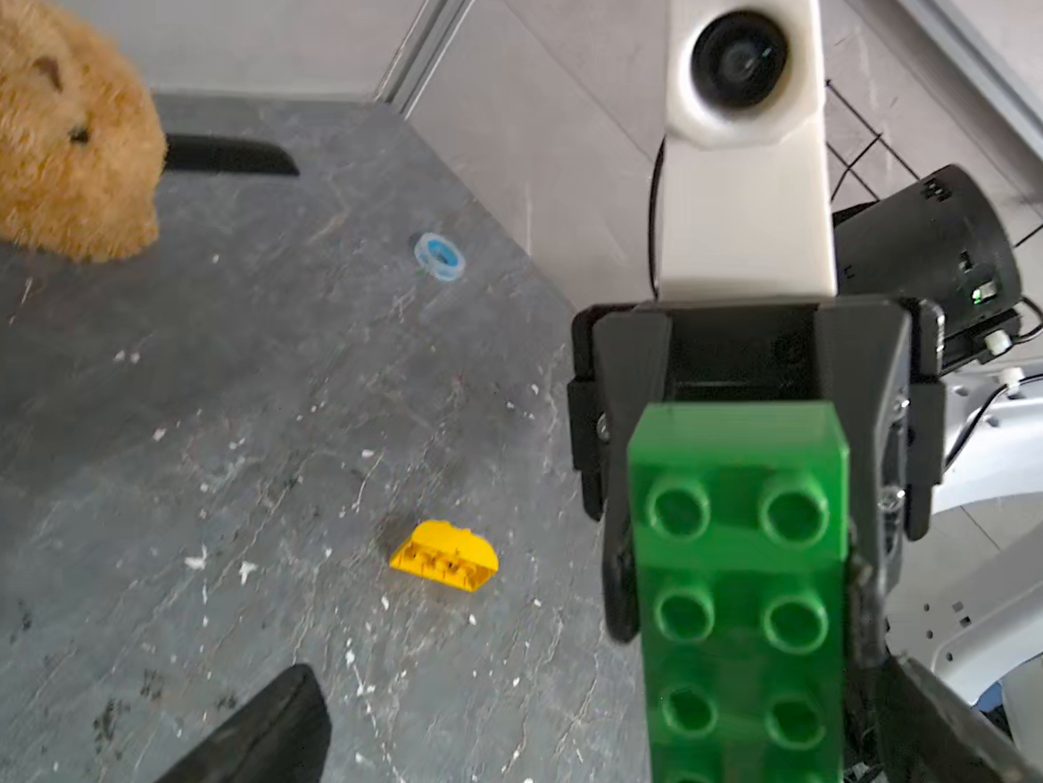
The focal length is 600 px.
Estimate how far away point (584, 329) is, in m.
0.163
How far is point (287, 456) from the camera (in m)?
0.385
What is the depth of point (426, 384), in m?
0.506
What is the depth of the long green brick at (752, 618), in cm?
8.9
